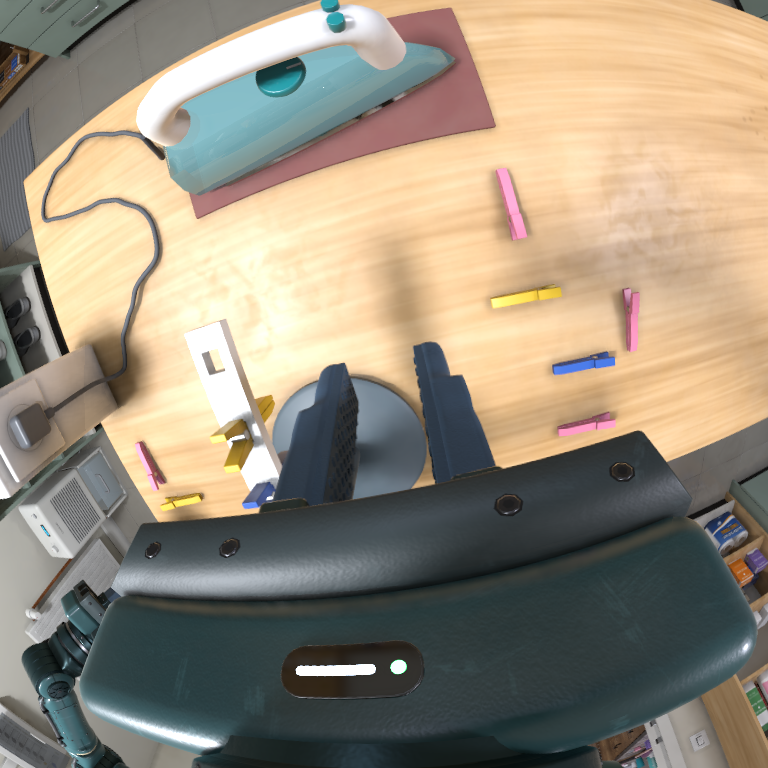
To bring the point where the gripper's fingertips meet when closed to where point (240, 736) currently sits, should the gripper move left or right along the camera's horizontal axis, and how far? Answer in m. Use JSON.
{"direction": "left", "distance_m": 0.018}

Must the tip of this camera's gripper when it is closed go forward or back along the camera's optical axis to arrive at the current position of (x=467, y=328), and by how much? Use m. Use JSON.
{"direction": "forward", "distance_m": 0.231}

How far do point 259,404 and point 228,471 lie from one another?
53 mm

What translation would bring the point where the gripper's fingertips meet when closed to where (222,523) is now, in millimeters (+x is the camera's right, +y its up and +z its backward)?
(-33, -32, 84)

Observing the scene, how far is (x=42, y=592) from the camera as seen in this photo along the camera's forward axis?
1091 mm

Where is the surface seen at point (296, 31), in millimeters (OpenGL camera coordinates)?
(-56, 225, -165)

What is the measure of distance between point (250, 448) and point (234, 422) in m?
0.018

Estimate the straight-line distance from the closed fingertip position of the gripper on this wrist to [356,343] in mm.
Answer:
247

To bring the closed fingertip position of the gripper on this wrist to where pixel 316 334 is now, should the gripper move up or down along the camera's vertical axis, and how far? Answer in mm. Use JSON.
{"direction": "up", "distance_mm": 48}

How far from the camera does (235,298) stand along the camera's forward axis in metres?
0.380

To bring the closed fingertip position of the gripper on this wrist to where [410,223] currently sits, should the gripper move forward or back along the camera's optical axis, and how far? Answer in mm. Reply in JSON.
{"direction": "forward", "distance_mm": 194}

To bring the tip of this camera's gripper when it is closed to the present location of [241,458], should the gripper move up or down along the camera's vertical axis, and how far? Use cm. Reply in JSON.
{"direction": "down", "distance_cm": 4.4}

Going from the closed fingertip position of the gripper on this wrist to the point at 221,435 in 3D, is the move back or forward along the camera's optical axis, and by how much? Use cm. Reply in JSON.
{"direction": "forward", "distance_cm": 2.9}

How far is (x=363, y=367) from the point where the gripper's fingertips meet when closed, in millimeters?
253

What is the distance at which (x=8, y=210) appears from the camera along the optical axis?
107.1cm

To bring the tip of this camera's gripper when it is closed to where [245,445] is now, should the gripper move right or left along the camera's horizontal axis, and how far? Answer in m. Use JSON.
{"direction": "left", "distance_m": 0.077}

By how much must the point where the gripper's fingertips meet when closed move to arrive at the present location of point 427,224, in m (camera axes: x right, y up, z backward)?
(0.042, 0.151, -0.194)

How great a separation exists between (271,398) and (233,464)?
0.069 meters

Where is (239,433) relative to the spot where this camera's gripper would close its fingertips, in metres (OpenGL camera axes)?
(-0.079, -0.031, -0.044)

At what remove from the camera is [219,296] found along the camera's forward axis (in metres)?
0.380
